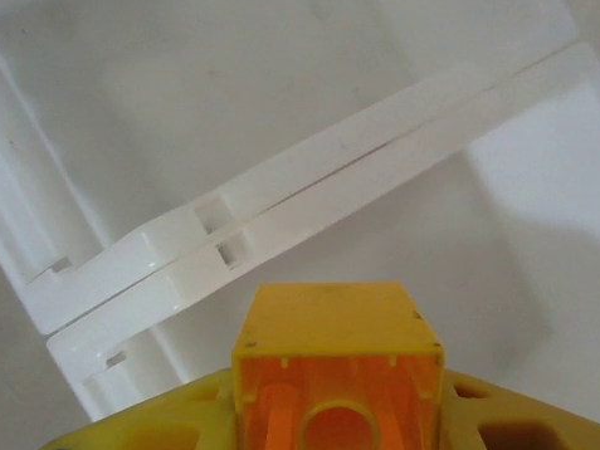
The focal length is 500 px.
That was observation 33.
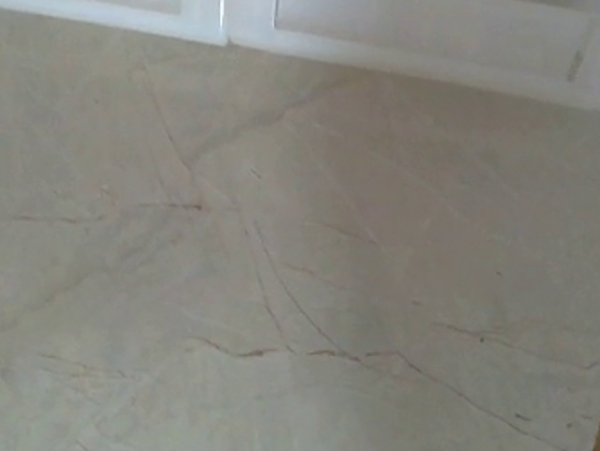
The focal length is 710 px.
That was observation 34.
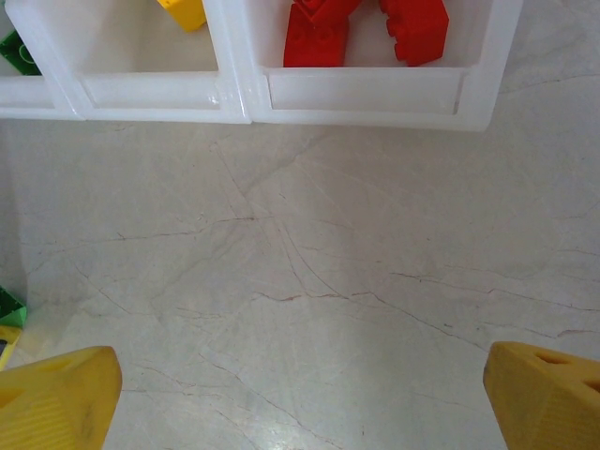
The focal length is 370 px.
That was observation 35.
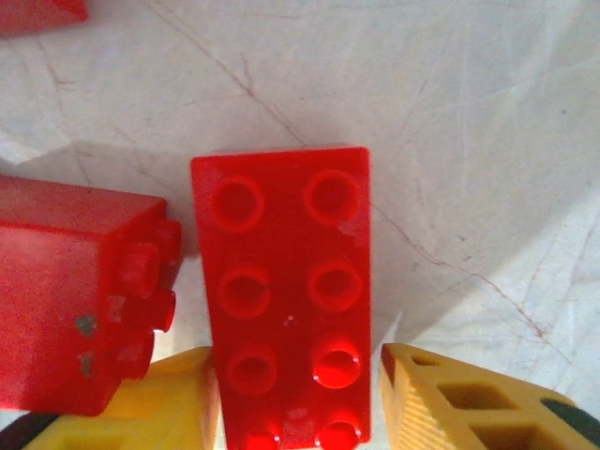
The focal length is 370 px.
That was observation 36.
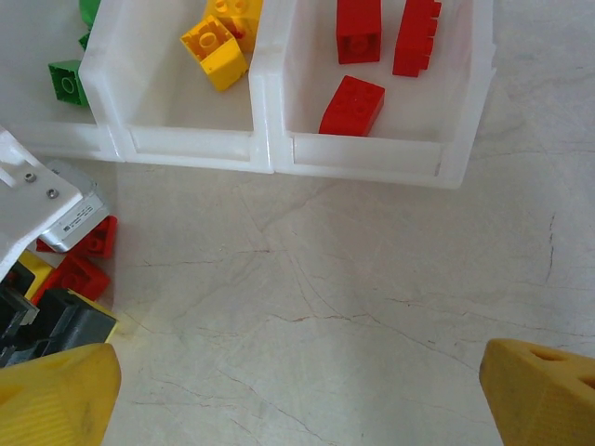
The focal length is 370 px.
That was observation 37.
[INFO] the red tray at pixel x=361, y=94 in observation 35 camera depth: 17 cm
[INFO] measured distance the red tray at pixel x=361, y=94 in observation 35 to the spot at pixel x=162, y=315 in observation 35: 18 cm
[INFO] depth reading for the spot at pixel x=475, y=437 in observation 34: 23 cm
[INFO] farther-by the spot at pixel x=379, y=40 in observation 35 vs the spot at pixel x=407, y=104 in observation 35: 4 cm
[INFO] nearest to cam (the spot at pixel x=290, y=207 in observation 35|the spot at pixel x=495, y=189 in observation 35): The spot at pixel x=495, y=189 in observation 35
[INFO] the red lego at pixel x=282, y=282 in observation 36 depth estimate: 7 cm
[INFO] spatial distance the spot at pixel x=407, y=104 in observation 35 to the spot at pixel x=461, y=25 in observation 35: 8 cm
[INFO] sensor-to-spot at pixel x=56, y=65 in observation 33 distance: 19 cm
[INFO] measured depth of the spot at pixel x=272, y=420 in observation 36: 7 cm
